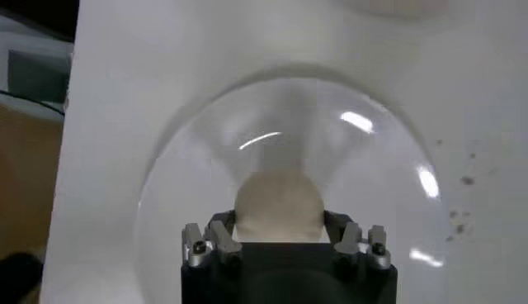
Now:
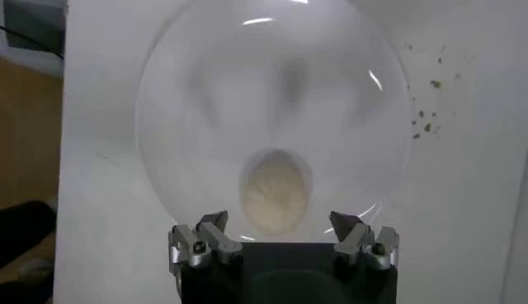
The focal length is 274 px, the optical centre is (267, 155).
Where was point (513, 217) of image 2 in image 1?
out of view
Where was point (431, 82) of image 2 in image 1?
[463, 179]
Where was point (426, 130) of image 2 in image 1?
[459, 230]
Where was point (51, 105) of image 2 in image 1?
[48, 150]
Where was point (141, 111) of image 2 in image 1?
[142, 221]
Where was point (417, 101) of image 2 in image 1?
[448, 199]
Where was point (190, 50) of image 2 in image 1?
[201, 151]
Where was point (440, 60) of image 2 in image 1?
[472, 155]
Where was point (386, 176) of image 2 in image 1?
[416, 285]
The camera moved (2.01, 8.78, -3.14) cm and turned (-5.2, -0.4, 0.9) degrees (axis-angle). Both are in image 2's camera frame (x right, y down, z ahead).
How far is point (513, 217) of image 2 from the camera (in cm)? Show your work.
Same point in image 1: out of view, so can't triangulate
Estimated depth ≈ 37.6 cm
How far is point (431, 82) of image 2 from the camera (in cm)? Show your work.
Same point in image 1: (463, 179)
Lens distortion: small
Corrected for the turn = (463, 179) rotated by (5.2, 0.4, -0.9) degrees = (465, 151)
Shift in y = 151 − 82 = 69 px
Pixels from centre = 151 − 155 = -4 px
Depth = (focal length × move down − pixels from centre × move ahead) / shift = (274 × 8.78 − (-4) × (-3.14)) / 69 = (2405.72 − 12.56) / 69 = 2393.16 / 69 = 34.7 cm
